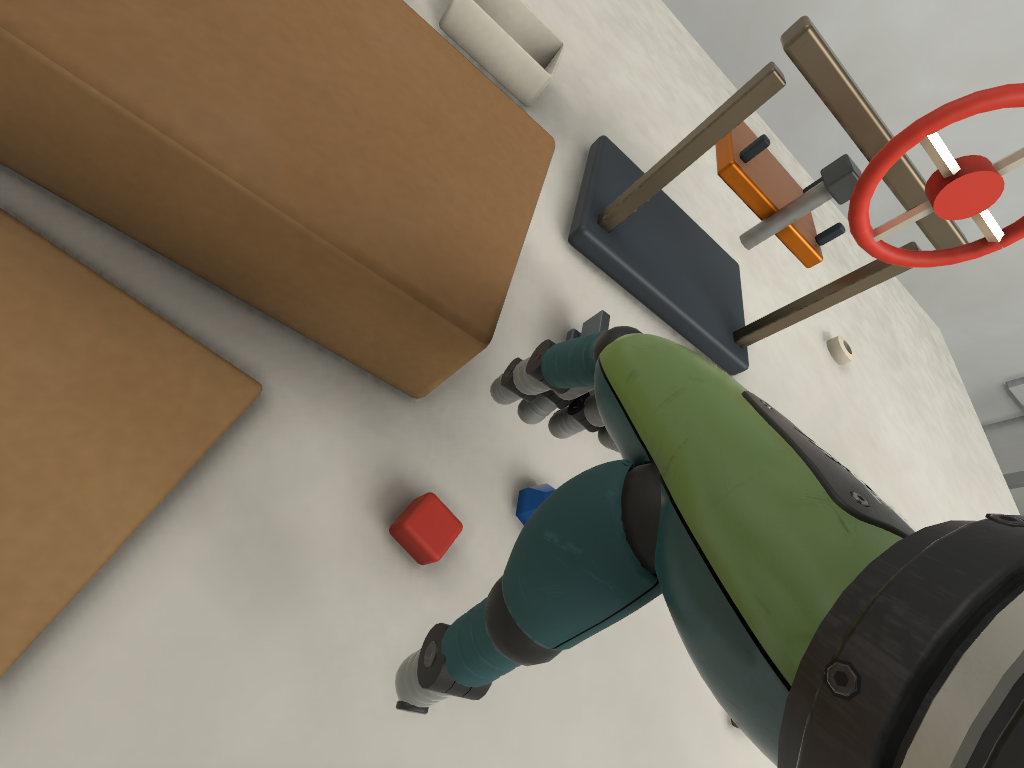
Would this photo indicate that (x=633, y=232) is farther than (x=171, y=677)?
Yes

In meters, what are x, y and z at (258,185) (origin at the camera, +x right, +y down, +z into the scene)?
(-0.087, -0.068, 0.167)

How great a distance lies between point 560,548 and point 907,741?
0.192ft

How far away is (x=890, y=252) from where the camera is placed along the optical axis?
29.0 centimetres

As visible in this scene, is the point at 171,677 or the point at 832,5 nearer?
the point at 171,677

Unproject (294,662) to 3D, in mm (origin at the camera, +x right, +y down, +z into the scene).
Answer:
(-80, 102, 178)

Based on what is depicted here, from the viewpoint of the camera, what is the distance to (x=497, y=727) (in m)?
0.21

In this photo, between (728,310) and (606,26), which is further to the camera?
(606,26)

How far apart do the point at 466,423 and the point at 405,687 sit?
13.9 cm

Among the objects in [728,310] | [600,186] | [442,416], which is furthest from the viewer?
[728,310]

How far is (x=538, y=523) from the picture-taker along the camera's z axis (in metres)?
0.11

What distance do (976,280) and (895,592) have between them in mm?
1998

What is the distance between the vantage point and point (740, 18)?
1.11 m

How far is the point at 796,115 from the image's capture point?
4.061ft

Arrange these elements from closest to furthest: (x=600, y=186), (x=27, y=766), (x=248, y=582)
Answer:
(x=27, y=766) < (x=248, y=582) < (x=600, y=186)

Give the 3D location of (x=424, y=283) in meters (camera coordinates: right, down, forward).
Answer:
(-0.035, -0.040, 0.193)

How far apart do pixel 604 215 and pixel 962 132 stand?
54.77 inches

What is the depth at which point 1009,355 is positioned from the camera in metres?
1.66

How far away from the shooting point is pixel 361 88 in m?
0.22

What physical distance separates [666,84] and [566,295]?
558mm

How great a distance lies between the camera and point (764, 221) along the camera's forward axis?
368 millimetres

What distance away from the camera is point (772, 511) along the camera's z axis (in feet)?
0.25

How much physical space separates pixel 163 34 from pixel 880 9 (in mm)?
1446
